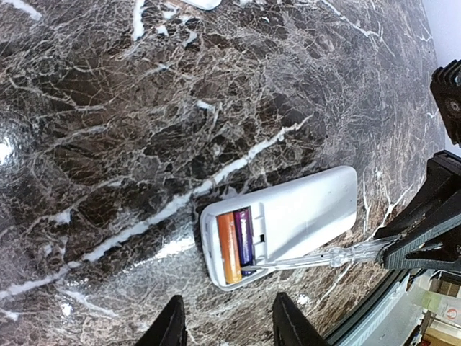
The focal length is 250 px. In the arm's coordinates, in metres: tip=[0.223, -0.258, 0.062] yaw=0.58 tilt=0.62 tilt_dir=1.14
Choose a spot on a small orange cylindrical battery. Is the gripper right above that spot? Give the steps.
Small orange cylindrical battery: pixel (226, 226)
Spot straight below the gripper: (184, 260)
Error right in the picture ≈ 0.019 m
Error up in the picture ≈ 0.022 m
Picture right, in the arm's axes = (cos(yaw), sin(yaw)) = (cos(0.58), sin(0.58)) = (0.836, 0.548)
Picture up, in the arm's axes = (-sin(yaw), cos(yaw)) = (-0.548, 0.836)
Move = error right · picture right + error up · picture up = 0.019 · (0.836, 0.548) + 0.022 · (-0.548, 0.836) = (0.004, 0.029) m
Target = tip + move = (0.223, -0.258) + (0.004, 0.029) = (0.227, -0.229) m
Length of the move = √(0.004² + 0.029²) = 0.029 m
Lined up (within 0.02 m)? 0.029 ≥ 0.02, so no
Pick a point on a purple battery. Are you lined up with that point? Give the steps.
Purple battery: pixel (242, 216)
Spot straight below the gripper: (184, 260)
Error right in the picture ≈ 0.029 m
Error up in the picture ≈ 0.026 m
Picture right, in the arm's axes = (cos(yaw), sin(yaw)) = (cos(0.58), sin(0.58)) = (0.836, 0.548)
Picture up, in the arm's axes = (-sin(yaw), cos(yaw)) = (-0.548, 0.836)
Move = error right · picture right + error up · picture up = 0.029 · (0.836, 0.548) + 0.026 · (-0.548, 0.836) = (0.010, 0.038) m
Target = tip + move = (0.223, -0.258) + (0.010, 0.038) = (0.233, -0.220) m
Length of the move = √(0.010² + 0.038²) = 0.039 m
Lined up (within 0.02 m)? 0.039 ≥ 0.02, so no
